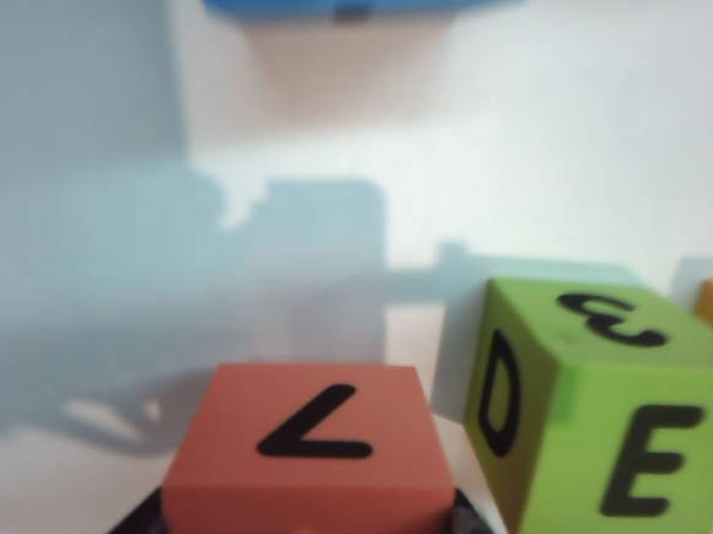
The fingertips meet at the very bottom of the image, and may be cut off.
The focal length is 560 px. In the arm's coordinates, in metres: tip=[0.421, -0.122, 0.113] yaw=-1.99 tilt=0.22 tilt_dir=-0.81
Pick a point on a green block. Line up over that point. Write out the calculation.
Green block: pixel (605, 416)
Spot straight below the gripper: (308, 509)
Offset right in the image ≈ 0.063 m
Offset up in the image ≈ 0.004 m
Image right, in the arm's axes = (cos(yaw), sin(yaw)) = (cos(-1.99), sin(-1.99)) = (-0.407, -0.913)
Image up, in the arm's axes = (-sin(yaw), cos(yaw)) = (0.913, -0.407)
Move = offset right * image right + offset up * image up = 0.063 * (-0.407, -0.913) + 0.004 * (0.913, -0.407) = (-0.022, -0.059) m
New position = tip + move = (0.421, -0.122) + (-0.022, -0.059) = (0.399, -0.181) m
Length of the move = sqrt((-0.022)^2 + (-0.059)^2) = 0.063 m
Already lined up (within 0.02 m)? 0.063 >= 0.02, so no
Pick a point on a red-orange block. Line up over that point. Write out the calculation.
Red-orange block: pixel (310, 472)
Spot straight below the gripper: (308, 509)
Offset right in the image ≈ 0.001 m
Offset up in the image ≈ 0.008 m
Image right, in the arm's axes = (cos(yaw), sin(yaw)) = (cos(-1.99), sin(-1.99)) = (-0.407, -0.913)
Image up, in the arm's axes = (-sin(yaw), cos(yaw)) = (0.913, -0.407)
Move = offset right * image right + offset up * image up = 0.001 * (-0.407, -0.913) + 0.008 * (0.913, -0.407) = (0.007, -0.004) m
New position = tip + move = (0.421, -0.122) + (0.007, -0.004) = (0.428, -0.126) m
Length of the move = sqrt(0.007^2 + (-0.004)^2) = 0.008 m
Already lined up (within 0.02 m)? 0.008 < 0.02, so yes
